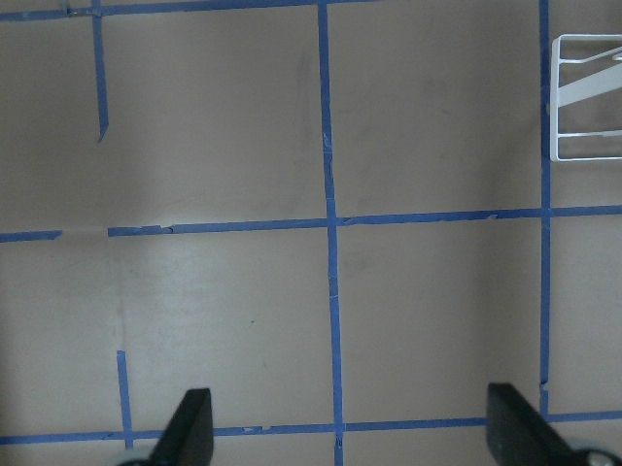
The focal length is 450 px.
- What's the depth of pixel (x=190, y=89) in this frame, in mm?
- Depth: 486 mm.
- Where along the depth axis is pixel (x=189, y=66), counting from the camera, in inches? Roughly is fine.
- 19 in, roughly.
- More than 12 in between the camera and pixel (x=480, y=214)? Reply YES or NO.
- YES
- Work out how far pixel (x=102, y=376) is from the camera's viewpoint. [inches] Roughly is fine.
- It's roughly 20 in from the lens.
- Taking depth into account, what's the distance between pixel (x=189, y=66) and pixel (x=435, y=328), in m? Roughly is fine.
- Estimated: 0.39 m.
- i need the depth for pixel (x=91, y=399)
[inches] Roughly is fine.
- 20 in from the camera.
